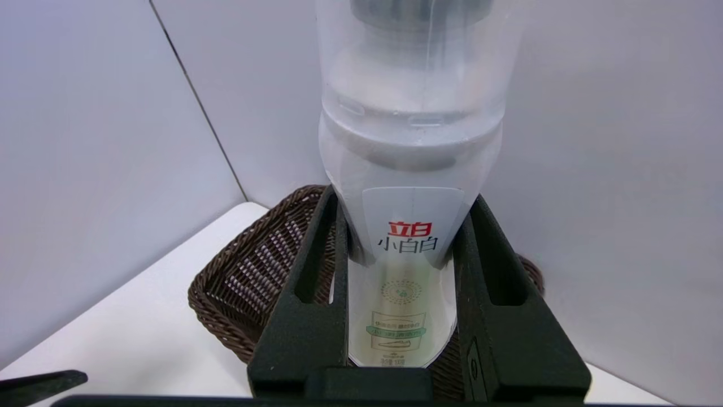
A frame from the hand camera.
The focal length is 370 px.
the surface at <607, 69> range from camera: 19.3 cm
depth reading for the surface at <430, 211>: 8.6 cm
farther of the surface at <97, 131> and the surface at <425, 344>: the surface at <97, 131>
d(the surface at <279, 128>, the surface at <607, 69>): 34.6 cm
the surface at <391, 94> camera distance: 7.4 cm
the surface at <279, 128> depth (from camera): 44.8 cm
